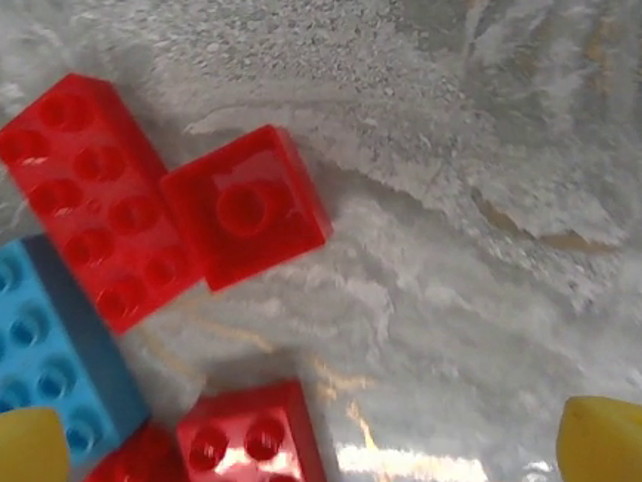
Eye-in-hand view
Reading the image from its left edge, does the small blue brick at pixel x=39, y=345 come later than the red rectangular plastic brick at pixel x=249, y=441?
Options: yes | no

no

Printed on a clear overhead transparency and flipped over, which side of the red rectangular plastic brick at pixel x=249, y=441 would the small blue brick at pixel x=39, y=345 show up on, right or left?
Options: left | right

right

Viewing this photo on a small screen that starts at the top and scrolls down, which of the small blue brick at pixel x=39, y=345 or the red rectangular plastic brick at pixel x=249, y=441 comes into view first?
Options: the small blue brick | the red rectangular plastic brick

the small blue brick

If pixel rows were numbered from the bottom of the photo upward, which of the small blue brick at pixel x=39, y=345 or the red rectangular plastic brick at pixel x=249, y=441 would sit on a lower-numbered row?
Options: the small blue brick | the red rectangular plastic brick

the red rectangular plastic brick

